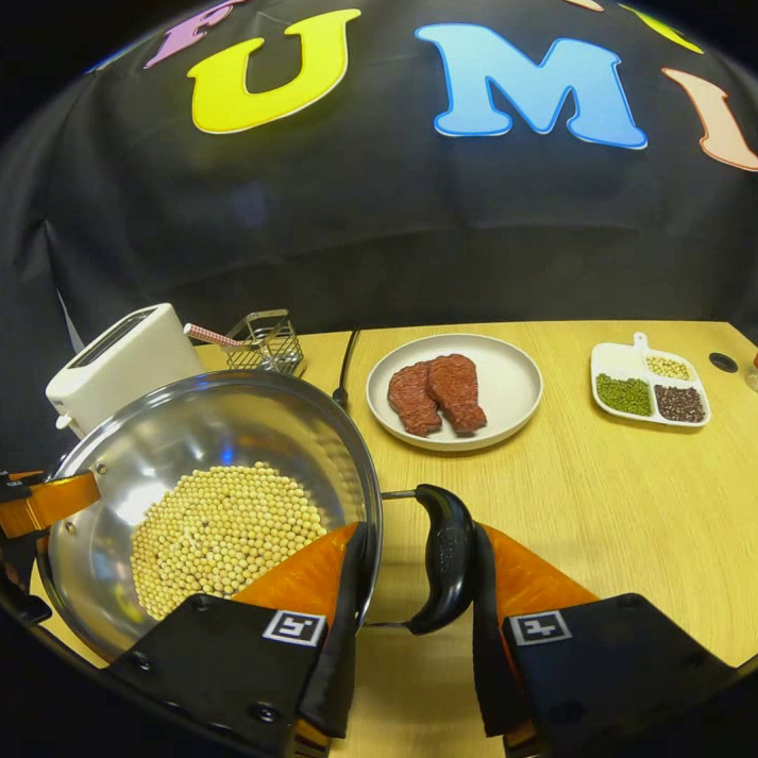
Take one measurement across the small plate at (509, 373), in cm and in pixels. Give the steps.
Physical size ~ 20.5 cm
Edges: (367, 392), (541, 392)
Size in the image = 541 - 367 = 174 px
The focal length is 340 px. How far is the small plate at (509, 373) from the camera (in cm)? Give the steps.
Depth = focal length * physical size / size in the image = 340 * 20.5 / 174 = 40.1 cm
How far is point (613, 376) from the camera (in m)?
0.388
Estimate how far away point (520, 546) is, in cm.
11.1
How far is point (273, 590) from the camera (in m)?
0.081
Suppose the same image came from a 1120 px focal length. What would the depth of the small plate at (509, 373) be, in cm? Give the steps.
Depth = focal length * physical size / size in the image = 1120 * 20.5 / 174 = 132.0 cm
